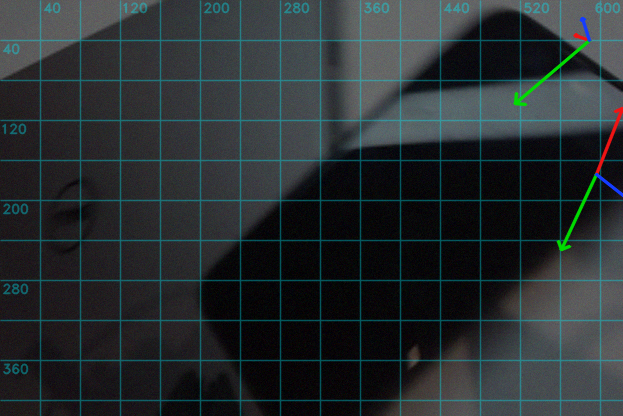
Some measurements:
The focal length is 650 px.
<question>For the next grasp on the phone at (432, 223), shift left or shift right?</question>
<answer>Right.</answer>
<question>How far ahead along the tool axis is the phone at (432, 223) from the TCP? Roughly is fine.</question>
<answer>115 millimeters.</answer>
